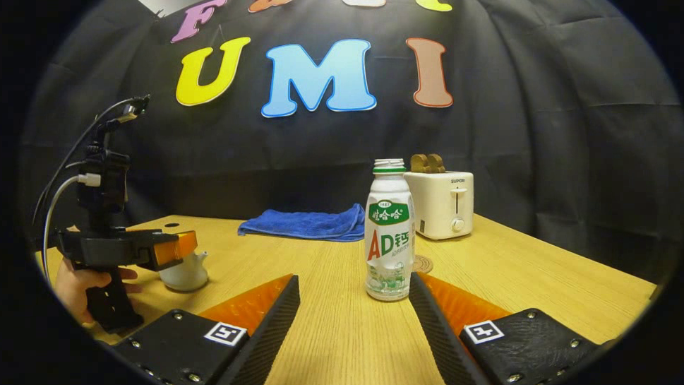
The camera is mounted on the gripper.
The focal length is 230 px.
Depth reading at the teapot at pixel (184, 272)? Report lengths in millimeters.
roughly 243 mm
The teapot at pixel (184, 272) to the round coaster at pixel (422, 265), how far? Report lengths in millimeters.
roughly 373 mm
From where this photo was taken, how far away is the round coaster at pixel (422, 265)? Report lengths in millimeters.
roughly 348 mm
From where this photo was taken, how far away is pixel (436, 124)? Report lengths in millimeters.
roughly 631 mm
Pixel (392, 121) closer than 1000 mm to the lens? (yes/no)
yes
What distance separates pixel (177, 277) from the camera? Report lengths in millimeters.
roughly 233 mm
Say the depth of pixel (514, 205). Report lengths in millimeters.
roughly 598 mm
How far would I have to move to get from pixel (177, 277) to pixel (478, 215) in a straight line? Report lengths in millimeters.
roughly 765 mm
